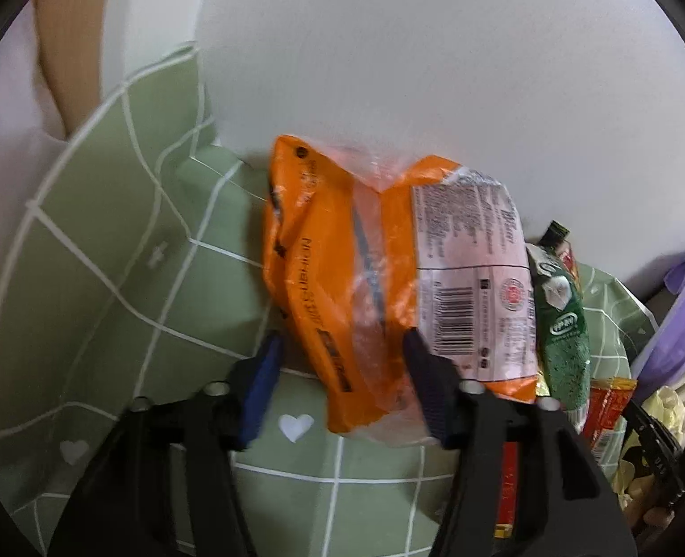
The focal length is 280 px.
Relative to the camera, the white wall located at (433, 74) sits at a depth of 11.5 cm.
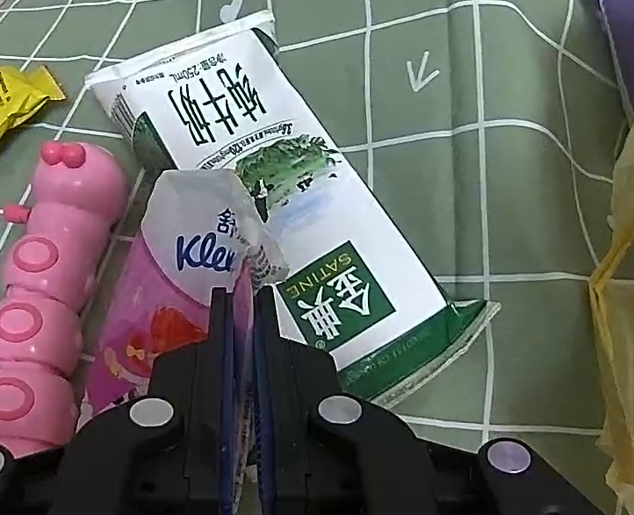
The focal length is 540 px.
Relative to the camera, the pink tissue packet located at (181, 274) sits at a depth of 12.7 cm.
